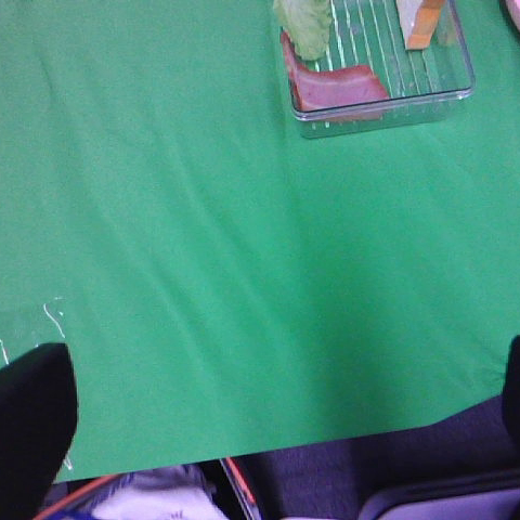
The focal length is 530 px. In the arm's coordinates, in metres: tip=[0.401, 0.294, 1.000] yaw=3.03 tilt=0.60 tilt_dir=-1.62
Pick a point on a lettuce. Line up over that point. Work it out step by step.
Lettuce: at (304, 18)
Where the gripper would land: (297, 370)
Gap right in the image ≈ 0.004 m
Gap up in the image ≈ 0.289 m
Image right, in the arm's axes = (cos(yaw), sin(yaw)) = (cos(3.03), sin(3.03)) = (-0.994, 0.111)
Image up, in the arm's axes = (-sin(yaw), cos(yaw)) = (-0.111, -0.994)
Move = gap right × image right + gap up × image up = 0.004 × (-0.994, 0.111) + 0.289 × (-0.111, -0.994) = (-0.036, -0.287) m
Target = tip + move = (0.401, 0.294) + (-0.036, -0.287) = (0.365, 0.007) m
Length of the move = √((-0.036)² + (-0.287)²) = 0.289 m
Lined up before the move (within 0.02 m)? 0.289 ≥ 0.02, so no
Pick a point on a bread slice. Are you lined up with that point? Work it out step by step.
Bread slice: at (419, 18)
Where the gripper would land: (297, 370)
Gap right in the image ≈ 0.094 m
Gap up in the image ≈ 0.267 m
Image right, in the arm's axes = (cos(yaw), sin(yaw)) = (cos(3.03), sin(3.03)) = (-0.994, 0.111)
Image up, in the arm's axes = (-sin(yaw), cos(yaw)) = (-0.111, -0.994)
Move = gap right × image right + gap up × image up = 0.094 × (-0.994, 0.111) + 0.267 × (-0.111, -0.994) = (-0.123, -0.255) m
Target = tip + move = (0.401, 0.294) + (-0.123, -0.255) = (0.278, 0.039) m
Length of the move = √((-0.123)² + (-0.255)²) = 0.283 m
Lined up (within 0.02 m)? 0.283 ≥ 0.02, so no
